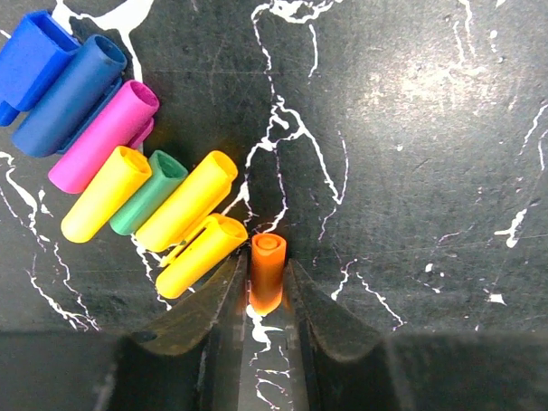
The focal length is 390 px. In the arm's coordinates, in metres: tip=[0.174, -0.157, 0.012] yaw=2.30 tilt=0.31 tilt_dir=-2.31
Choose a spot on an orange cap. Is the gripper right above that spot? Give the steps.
Orange cap: at (269, 244)
Going straight down, the gripper lands at: (263, 266)
Error right in the picture ≈ 0.002 m
Error up in the picture ≈ 0.016 m
Picture right, in the arm's axes = (cos(yaw), sin(yaw)) = (cos(2.30), sin(2.30)) = (-0.666, 0.746)
Picture up, in the arm's axes = (-sin(yaw), cos(yaw)) = (-0.746, -0.666)
Move = error right · picture right + error up · picture up = 0.002 · (-0.666, 0.746) + 0.016 · (-0.746, -0.666) = (-0.013, -0.009) m
New position = tip + move = (0.174, -0.157) + (-0.013, -0.009) = (0.161, -0.166) m
Length of the move = √((-0.013)² + (-0.009)²) = 0.016 m
Lined up (within 0.02 m)? 0.016 < 0.02, so yes
